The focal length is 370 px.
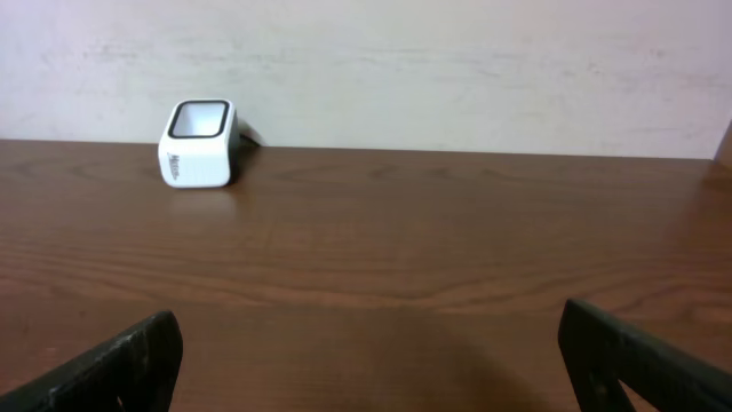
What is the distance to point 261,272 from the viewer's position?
0.35 m

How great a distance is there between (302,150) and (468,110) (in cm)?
26.9

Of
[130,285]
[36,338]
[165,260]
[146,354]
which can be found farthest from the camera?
[165,260]

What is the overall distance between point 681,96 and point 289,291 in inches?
24.92

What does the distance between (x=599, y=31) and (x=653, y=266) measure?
0.34 m

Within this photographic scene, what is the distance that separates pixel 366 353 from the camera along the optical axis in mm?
277

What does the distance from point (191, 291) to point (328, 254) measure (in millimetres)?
130

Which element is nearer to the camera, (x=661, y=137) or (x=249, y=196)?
(x=249, y=196)

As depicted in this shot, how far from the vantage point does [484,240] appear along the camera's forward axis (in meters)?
0.40

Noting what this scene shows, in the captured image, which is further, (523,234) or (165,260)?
(523,234)

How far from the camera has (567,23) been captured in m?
0.51

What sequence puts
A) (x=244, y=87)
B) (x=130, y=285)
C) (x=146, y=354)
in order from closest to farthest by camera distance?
(x=146, y=354), (x=130, y=285), (x=244, y=87)

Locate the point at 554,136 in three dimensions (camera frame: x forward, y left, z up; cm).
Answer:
(58.9, -30.6, 10.8)

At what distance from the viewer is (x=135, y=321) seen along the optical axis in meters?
0.30

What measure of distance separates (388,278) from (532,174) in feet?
1.03

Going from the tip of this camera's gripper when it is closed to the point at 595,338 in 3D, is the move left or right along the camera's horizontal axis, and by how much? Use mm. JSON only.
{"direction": "right", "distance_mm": 51}

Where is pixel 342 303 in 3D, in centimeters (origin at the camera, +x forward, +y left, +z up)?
(32.0, 1.7, -8.6)

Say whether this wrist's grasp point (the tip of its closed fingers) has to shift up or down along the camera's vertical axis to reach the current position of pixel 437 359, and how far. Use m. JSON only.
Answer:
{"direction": "down", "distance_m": 0.080}

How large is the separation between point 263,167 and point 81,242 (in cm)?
23.8

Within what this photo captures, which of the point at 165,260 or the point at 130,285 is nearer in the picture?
the point at 130,285

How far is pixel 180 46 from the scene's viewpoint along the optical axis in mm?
538

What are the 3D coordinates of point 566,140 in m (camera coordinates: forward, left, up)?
(0.592, -0.327, 0.103)

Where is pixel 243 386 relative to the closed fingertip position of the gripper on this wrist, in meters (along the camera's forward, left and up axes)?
(0.159, 0.082, -0.090)

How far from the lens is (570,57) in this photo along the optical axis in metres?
0.53

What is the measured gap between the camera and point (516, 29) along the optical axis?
0.51 m

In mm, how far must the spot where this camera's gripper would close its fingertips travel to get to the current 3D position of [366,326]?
213

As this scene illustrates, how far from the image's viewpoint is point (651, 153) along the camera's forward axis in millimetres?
599
